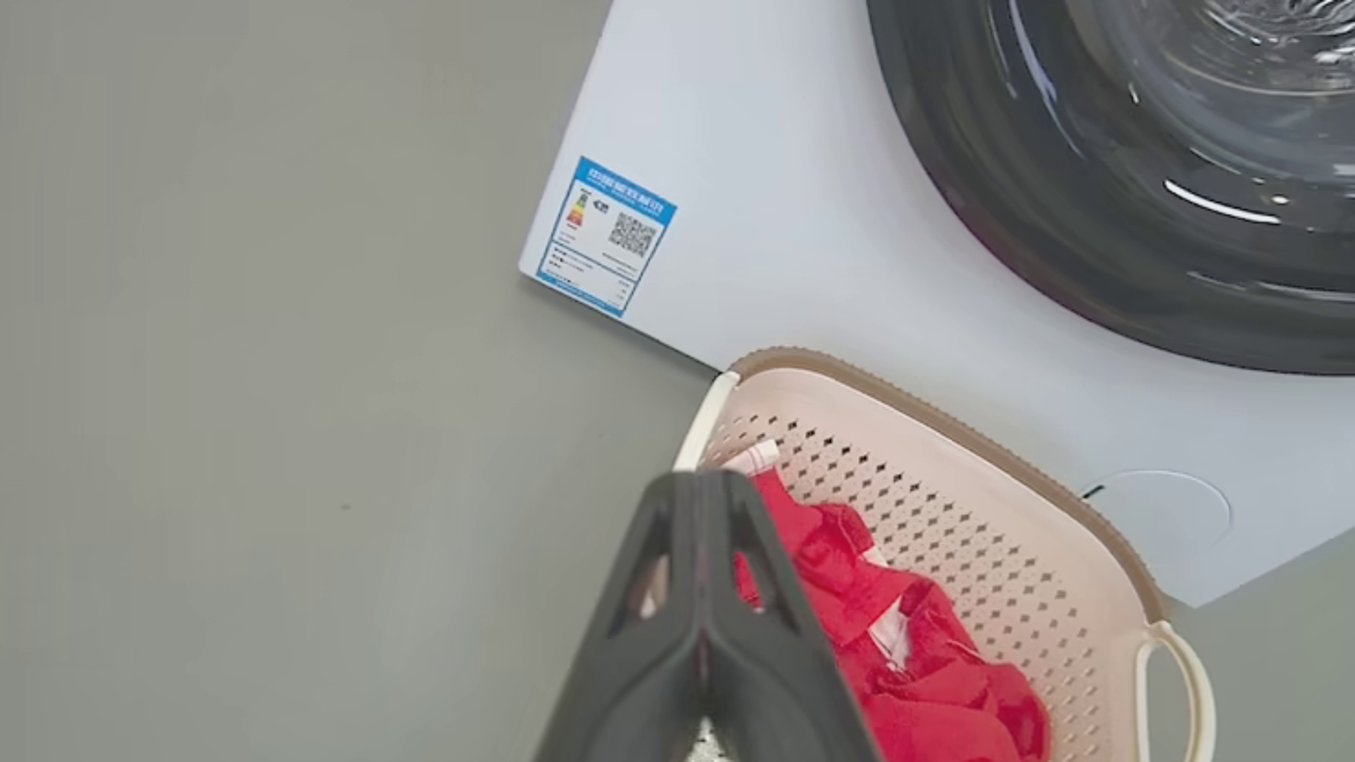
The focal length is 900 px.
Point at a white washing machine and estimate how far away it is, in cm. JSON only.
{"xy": [1225, 90], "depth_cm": 45.4}
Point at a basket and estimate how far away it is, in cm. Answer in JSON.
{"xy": [982, 524], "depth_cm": 55.5}
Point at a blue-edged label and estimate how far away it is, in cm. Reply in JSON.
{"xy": [616, 218], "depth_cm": 56.4}
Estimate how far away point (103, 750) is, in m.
0.367
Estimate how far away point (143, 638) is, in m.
0.396
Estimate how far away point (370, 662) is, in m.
0.433
